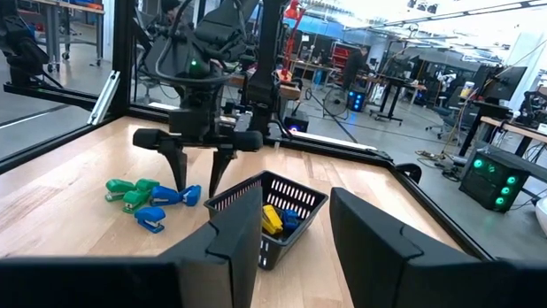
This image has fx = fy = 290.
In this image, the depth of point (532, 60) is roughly 330cm.
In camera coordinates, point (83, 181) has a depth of 42cm.
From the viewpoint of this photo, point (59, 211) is 35cm away.
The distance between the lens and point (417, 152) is 360cm.
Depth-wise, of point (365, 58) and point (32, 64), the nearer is point (32, 64).
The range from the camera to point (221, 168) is 43cm.
